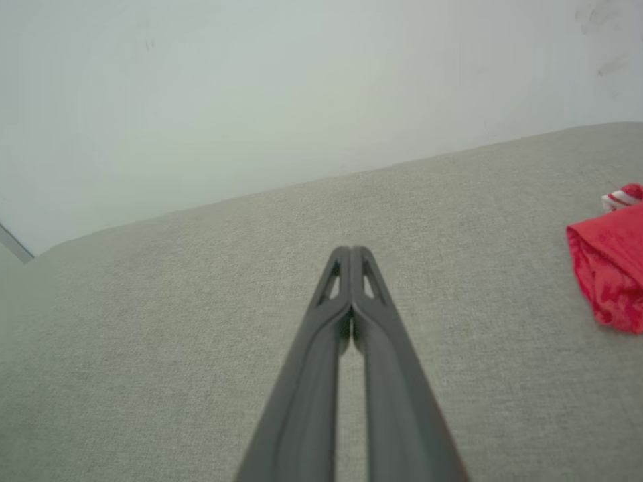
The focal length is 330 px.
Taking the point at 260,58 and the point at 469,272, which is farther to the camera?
the point at 260,58

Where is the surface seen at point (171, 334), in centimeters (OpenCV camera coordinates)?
(-13.8, 8.6, 31.0)

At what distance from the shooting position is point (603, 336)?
185mm

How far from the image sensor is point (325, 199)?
0.43 metres

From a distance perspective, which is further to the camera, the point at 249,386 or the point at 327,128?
the point at 327,128

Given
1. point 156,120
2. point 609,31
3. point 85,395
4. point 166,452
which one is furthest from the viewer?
point 156,120

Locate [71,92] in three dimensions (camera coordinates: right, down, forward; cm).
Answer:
(-49.4, -29.3, 66.1)

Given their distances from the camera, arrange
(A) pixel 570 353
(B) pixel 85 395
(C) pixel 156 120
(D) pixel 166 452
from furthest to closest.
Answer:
1. (C) pixel 156 120
2. (B) pixel 85 395
3. (D) pixel 166 452
4. (A) pixel 570 353

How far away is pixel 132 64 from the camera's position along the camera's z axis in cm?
60.8

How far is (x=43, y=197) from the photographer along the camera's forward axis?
845 mm

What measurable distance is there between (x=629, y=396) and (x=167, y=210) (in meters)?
0.85

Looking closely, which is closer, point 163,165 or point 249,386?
point 249,386

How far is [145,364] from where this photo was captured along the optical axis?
0.960 ft

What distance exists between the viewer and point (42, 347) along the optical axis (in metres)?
0.36

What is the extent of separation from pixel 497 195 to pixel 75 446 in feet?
1.41

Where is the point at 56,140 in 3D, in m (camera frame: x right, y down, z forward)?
(-0.578, -0.219, 0.736)

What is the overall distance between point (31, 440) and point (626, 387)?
432 millimetres

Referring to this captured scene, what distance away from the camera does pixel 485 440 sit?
0.17 metres

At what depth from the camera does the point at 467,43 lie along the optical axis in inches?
19.56

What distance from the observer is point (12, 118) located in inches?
28.34

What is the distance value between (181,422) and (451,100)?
0.59 meters

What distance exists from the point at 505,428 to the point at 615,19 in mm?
620

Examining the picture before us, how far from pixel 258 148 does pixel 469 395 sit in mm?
594
